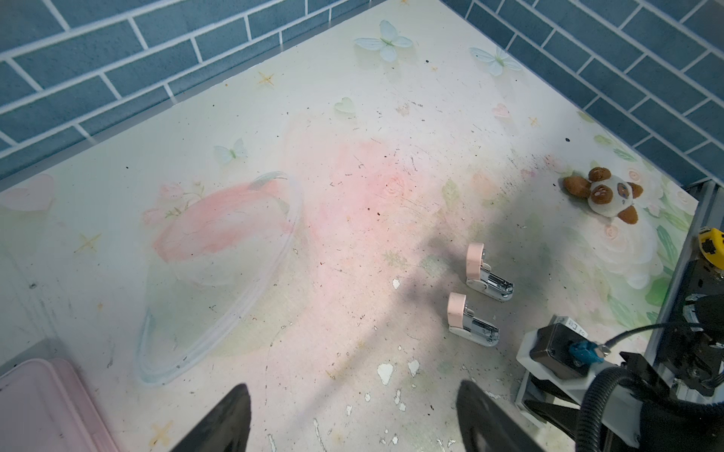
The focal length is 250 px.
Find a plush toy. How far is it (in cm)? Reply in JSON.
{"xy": [609, 193], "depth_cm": 38.8}
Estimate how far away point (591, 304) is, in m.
0.36
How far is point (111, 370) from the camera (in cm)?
25.8
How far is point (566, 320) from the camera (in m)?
0.33
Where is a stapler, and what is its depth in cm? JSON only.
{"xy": [483, 280], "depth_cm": 32.8}
